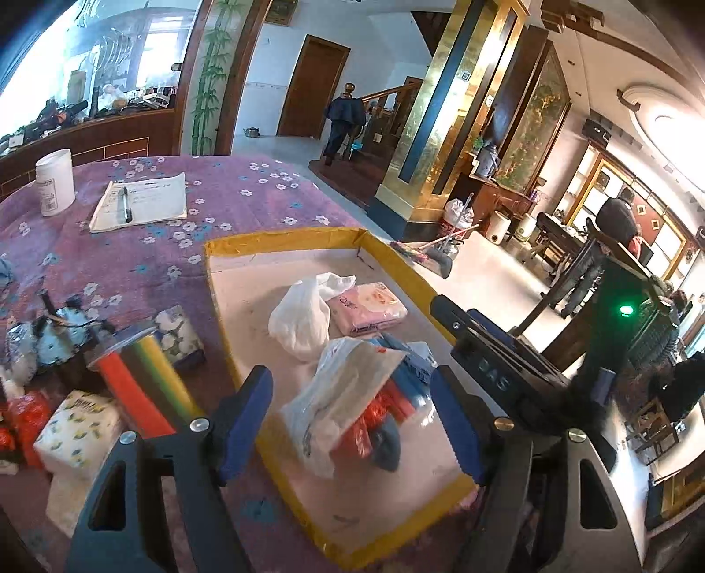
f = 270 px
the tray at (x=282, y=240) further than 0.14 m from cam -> yes
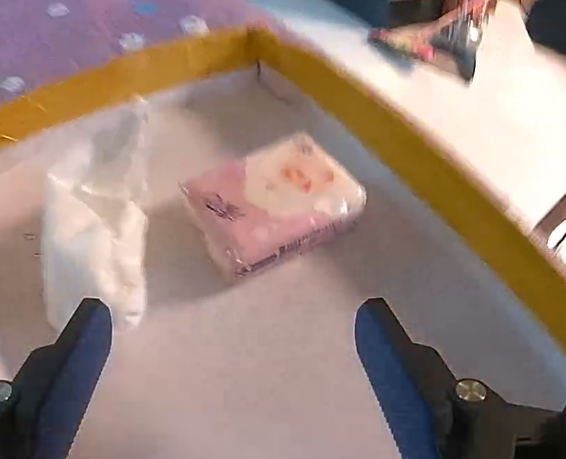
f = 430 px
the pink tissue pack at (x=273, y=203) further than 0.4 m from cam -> no
